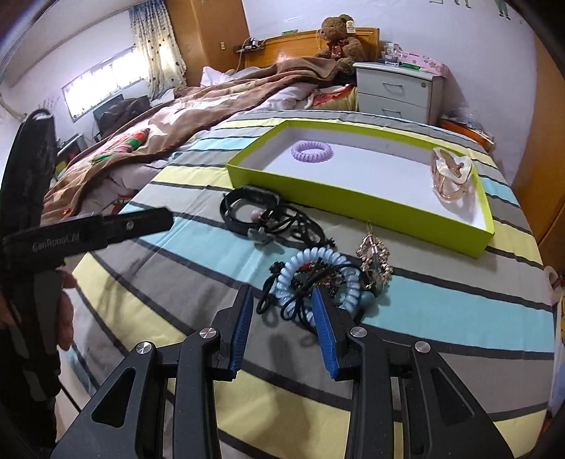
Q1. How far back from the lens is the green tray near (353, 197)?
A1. 17.1 centimeters

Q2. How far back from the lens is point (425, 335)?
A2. 11.2 centimeters

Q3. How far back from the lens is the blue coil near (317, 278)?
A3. 12.9 centimeters

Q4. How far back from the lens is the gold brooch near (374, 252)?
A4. 16.1 centimeters

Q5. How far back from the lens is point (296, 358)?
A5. 12.1 centimeters

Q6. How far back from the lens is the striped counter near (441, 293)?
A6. 12.9 centimeters

